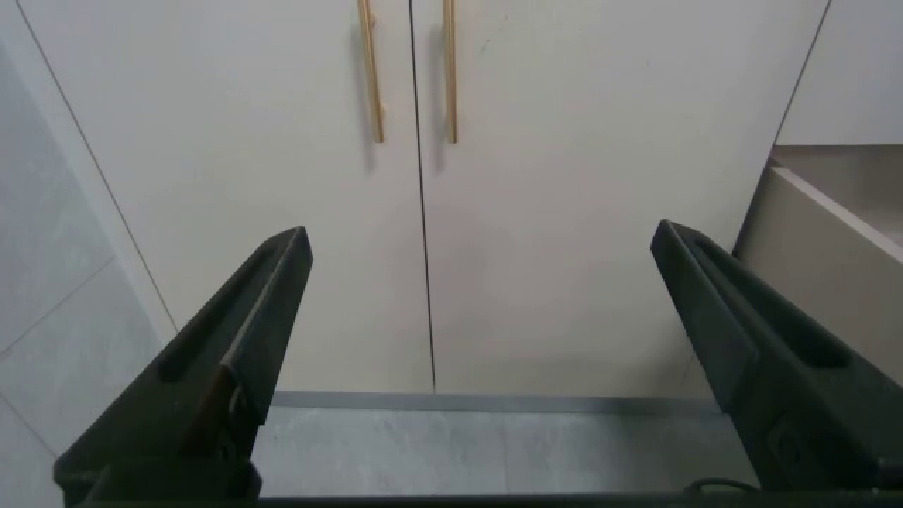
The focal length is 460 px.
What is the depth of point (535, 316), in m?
0.69
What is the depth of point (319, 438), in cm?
86.3
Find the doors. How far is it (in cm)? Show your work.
Location: (565, 170)
Endpoints: (424, 194), (750, 198)
Apparent size = √((750 − 424)² + (198 − 194)²) = 326 px
True size ≈ 40.1 cm
Distance from the camera = focal length × true size / apparent size = 460 × 40.1 / 326 = 56.6 cm
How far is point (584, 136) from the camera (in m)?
0.52
